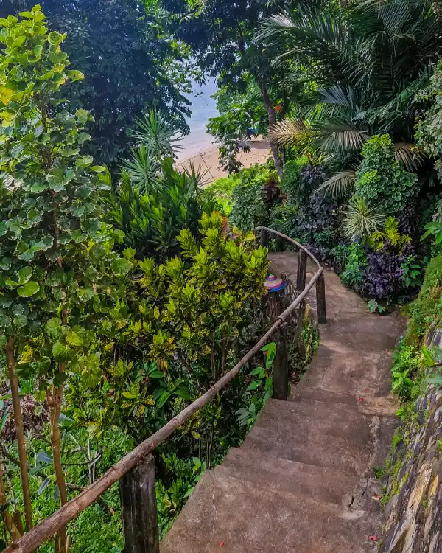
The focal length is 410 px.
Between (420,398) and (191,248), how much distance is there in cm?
197

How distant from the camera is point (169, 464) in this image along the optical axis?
3.54 m

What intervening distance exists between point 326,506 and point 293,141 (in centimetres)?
656

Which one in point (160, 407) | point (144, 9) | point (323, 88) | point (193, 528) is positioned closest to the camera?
point (193, 528)

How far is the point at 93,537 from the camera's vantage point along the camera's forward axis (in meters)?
3.29

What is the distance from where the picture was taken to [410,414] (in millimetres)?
2785

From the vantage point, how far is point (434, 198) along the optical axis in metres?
6.41

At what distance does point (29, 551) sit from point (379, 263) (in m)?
5.89

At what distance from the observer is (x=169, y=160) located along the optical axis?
4227 mm

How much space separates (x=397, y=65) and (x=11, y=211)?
645 cm

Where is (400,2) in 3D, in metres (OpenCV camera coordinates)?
(2.38, -3.63, 5.45)

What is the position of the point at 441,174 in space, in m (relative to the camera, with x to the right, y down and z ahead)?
(2.75, -1.27, 5.13)

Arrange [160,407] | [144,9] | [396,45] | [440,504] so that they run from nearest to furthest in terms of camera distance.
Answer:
[440,504] < [160,407] < [396,45] < [144,9]

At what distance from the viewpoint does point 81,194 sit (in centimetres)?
160

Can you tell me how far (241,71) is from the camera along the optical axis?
10.4 metres

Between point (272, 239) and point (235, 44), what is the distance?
5277mm

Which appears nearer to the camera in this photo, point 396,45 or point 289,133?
point 396,45

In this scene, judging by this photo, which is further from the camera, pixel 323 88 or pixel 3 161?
pixel 323 88

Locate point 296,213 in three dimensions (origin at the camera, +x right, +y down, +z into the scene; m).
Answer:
(1.56, -1.30, 8.52)

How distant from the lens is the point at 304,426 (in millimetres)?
3303

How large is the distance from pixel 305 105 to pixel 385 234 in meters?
3.33

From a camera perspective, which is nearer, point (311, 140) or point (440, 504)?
point (440, 504)

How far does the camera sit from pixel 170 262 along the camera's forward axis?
10.6 feet
